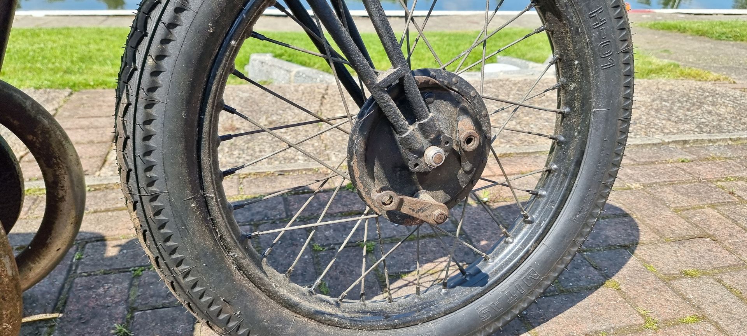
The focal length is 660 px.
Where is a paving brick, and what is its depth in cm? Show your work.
Position in the image: (686, 255)
Endpoints: (633, 254), (743, 263)
Size in the image = √((743 − 633)² + (263 − 254)²) = 110 px
True size ≈ 18.6 cm
Depth = focal length × true size ÷ size in the image = 660 × 18.6 ÷ 110 = 111.6 cm
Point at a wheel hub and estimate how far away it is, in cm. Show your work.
Position in the image: (448, 164)
Endpoints: (372, 209), (475, 90)
Size in the image = √((475 − 372)² + (209 − 90)²) = 157 px
True size ≈ 18.6 cm
Depth = focal length × true size ÷ size in the image = 660 × 18.6 ÷ 157 = 78.2 cm
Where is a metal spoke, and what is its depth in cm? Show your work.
Position in the image: (311, 224)
Endpoints: (246, 235), (378, 216)
Size in the image = √((378 − 246)² + (235 − 216)²) = 133 px
True size ≈ 15.4 cm
Depth = focal length × true size ÷ size in the image = 660 × 15.4 ÷ 133 = 76.4 cm
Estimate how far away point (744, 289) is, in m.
1.03
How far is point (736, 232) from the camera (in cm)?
119.6
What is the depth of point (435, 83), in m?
0.76
